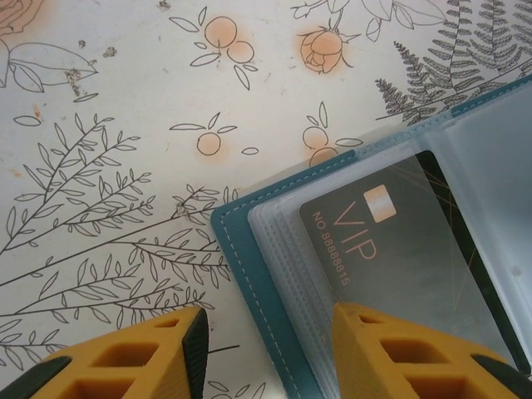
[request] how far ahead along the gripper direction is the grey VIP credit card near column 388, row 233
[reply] 25 millimetres
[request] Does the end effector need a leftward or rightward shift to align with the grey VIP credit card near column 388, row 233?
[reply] right
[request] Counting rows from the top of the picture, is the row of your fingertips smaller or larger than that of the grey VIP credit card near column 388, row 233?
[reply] larger
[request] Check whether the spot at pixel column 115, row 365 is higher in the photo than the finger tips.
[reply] no
